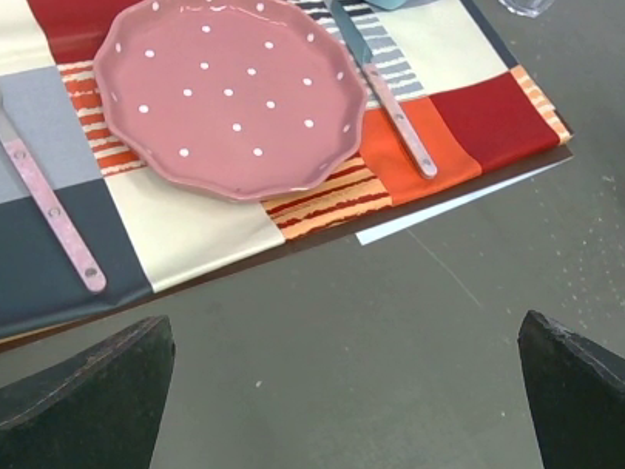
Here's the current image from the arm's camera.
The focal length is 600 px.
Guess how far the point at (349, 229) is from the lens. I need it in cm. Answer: 44.0 cm
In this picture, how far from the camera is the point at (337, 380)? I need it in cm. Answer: 38.4 cm
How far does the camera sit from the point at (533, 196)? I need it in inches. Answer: 19.7 in
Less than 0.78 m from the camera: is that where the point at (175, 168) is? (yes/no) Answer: Yes
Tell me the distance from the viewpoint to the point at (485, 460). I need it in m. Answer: 0.383 m
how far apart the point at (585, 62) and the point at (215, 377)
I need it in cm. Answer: 48.7 cm
